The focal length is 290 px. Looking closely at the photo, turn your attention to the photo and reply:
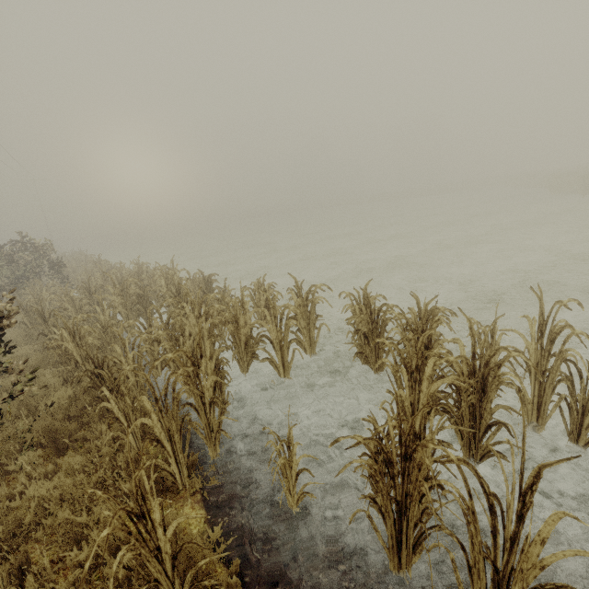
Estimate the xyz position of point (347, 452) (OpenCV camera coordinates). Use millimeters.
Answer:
(731, 2179, 4066)

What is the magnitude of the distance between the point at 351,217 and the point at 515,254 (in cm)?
3028

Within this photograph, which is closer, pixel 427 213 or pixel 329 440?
pixel 329 440

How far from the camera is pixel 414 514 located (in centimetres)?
229

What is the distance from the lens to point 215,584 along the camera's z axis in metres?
2.62

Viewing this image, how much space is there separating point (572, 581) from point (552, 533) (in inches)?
15.5

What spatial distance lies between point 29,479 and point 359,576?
4441mm

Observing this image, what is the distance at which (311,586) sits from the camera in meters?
2.65

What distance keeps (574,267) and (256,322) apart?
11.1m

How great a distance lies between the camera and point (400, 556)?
2.59 metres

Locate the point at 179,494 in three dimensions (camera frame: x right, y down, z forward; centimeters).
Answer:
(-144, 249, 366)

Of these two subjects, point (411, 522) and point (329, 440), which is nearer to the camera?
point (411, 522)

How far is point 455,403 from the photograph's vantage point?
12.4ft

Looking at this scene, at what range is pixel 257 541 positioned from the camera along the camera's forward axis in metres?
3.05

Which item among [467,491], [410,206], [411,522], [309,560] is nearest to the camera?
[467,491]

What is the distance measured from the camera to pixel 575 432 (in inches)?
137

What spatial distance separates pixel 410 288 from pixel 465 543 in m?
8.08

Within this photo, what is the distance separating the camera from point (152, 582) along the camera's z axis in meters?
2.08

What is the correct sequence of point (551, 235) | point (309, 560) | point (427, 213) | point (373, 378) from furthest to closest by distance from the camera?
point (427, 213)
point (551, 235)
point (373, 378)
point (309, 560)

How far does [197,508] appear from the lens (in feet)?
11.3

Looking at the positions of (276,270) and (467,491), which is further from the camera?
(276,270)
